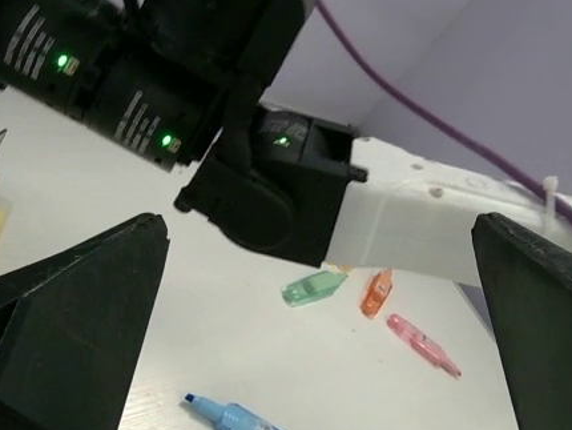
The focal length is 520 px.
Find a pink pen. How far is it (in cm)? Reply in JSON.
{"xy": [410, 334], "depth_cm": 64.6}
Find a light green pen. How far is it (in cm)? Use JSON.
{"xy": [318, 285], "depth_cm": 58.8}
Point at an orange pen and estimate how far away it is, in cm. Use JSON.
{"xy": [381, 285], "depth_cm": 67.3}
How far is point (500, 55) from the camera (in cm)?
91.7
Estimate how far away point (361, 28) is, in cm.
90.4
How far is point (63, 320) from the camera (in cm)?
9.6
